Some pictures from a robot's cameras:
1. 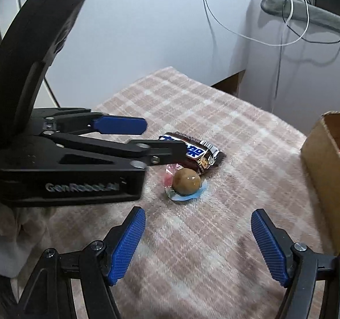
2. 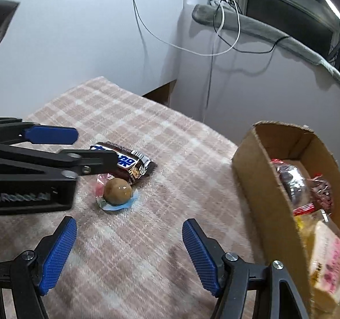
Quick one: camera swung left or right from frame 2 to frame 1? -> left
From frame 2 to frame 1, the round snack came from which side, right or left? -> left
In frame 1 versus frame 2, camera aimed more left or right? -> left
